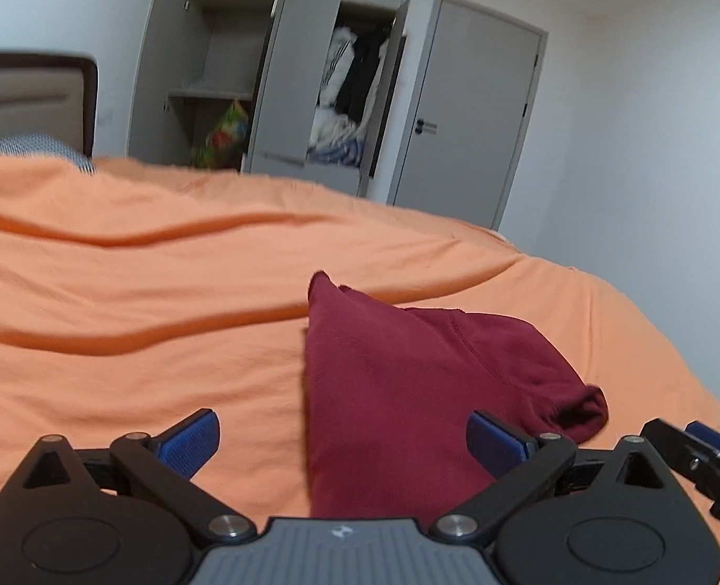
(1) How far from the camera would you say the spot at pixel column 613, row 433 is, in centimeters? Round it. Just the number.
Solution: 36
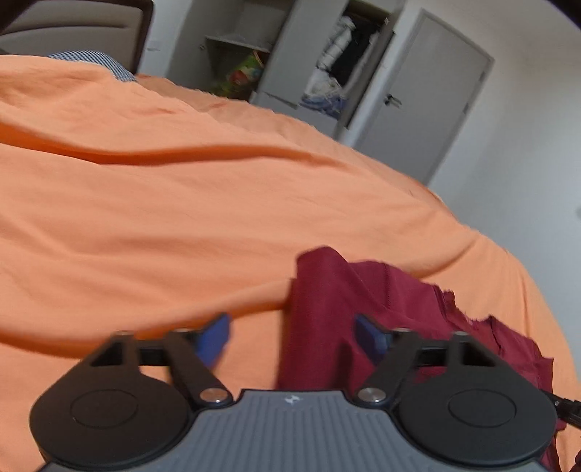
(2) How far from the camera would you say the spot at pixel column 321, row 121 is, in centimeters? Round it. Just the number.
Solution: 240
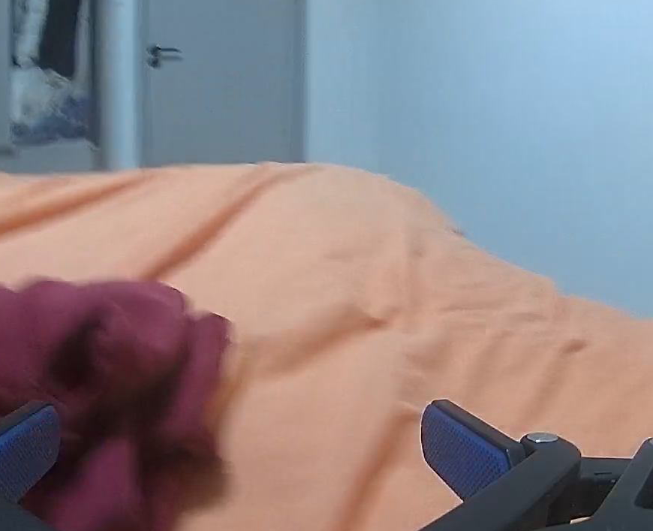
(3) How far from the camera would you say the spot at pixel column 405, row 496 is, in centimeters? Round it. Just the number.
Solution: 21
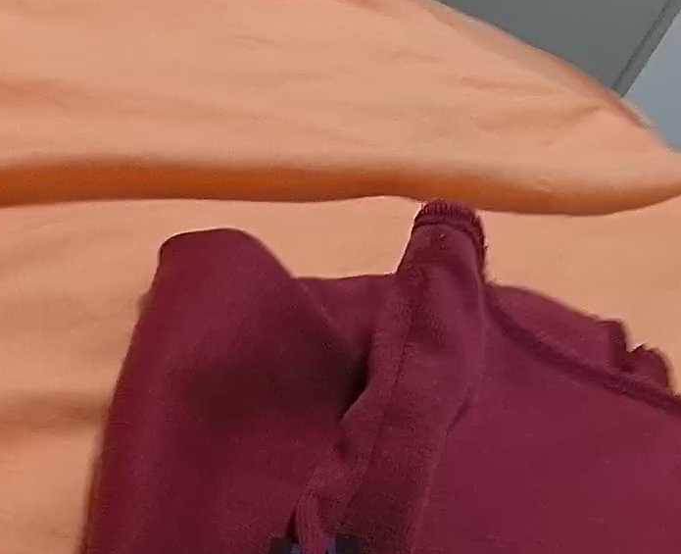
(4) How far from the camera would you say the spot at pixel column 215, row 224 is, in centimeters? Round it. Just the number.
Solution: 27
